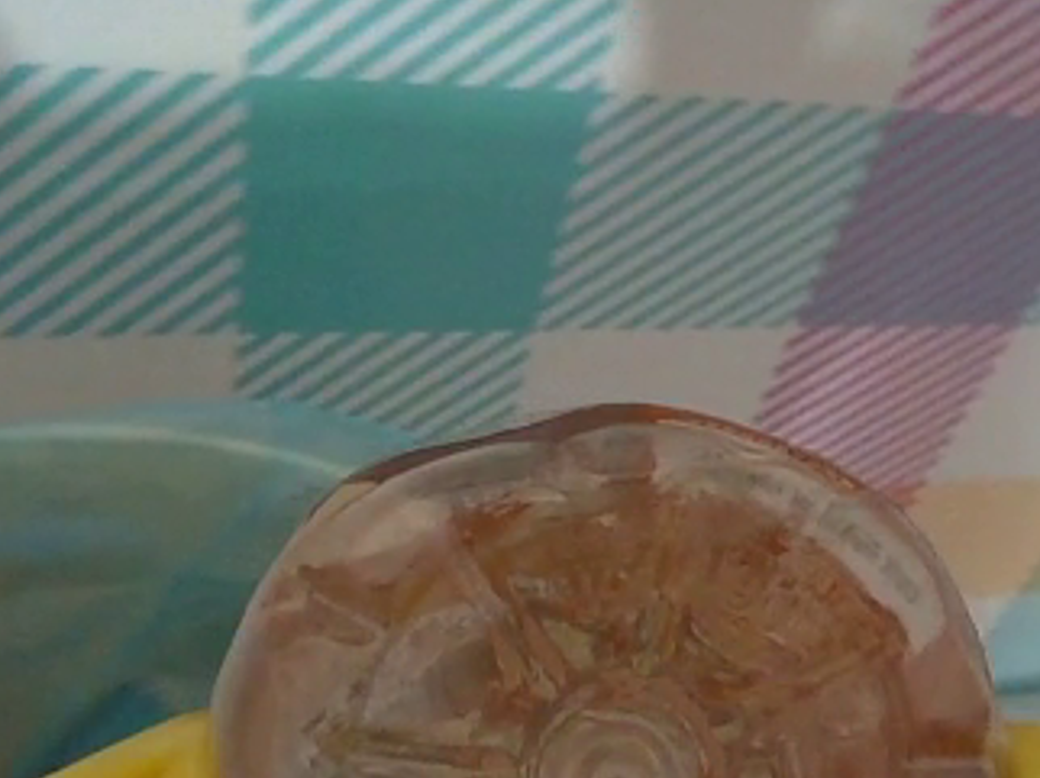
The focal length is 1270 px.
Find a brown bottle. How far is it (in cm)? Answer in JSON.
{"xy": [608, 692], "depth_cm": 8.1}
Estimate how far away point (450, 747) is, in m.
0.079
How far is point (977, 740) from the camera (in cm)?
8.3
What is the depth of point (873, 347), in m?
0.433
